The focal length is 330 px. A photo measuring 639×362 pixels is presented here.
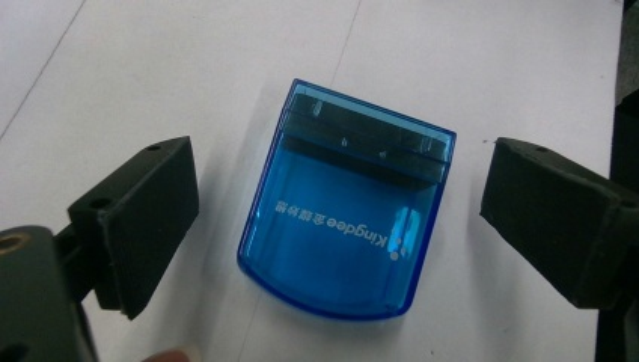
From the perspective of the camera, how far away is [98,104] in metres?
0.108

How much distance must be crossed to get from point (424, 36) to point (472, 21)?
2.3 cm

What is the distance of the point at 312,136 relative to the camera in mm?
93

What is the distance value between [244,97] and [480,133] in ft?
0.284

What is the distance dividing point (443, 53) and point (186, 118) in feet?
0.325

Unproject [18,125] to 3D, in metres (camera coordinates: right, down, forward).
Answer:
(-0.096, -0.018, 0.104)

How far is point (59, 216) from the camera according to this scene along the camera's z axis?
99mm

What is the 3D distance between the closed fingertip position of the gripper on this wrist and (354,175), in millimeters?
17

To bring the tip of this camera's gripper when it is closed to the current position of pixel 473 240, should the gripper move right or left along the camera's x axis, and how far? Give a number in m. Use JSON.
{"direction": "right", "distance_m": 0.048}

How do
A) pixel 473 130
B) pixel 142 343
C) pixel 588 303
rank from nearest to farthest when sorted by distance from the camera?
pixel 588 303 → pixel 142 343 → pixel 473 130

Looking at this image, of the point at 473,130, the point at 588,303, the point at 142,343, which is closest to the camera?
the point at 588,303

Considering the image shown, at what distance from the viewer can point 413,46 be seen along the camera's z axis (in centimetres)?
12.6

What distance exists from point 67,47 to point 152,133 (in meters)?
0.044

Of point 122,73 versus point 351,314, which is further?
point 122,73

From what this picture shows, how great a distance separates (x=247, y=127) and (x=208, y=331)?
6.5cm

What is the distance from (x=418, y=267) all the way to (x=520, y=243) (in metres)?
0.026

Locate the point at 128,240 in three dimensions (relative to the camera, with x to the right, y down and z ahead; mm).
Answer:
(-36, 11, 62)

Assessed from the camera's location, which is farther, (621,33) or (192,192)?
(621,33)

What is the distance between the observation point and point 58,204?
3.93 inches

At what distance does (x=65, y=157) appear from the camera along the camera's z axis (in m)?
0.103

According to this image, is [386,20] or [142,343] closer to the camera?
[142,343]

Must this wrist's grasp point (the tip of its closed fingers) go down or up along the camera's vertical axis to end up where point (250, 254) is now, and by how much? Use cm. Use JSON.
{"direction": "down", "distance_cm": 2.3}

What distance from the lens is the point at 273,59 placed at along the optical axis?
0.389ft

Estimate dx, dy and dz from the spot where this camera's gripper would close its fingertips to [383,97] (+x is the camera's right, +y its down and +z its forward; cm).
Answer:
(1.9, -2.6, 1.2)

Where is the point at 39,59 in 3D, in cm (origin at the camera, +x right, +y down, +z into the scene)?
(-9.4, -4.1, 10.9)

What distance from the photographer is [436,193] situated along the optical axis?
93 mm

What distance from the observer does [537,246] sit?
0.252ft
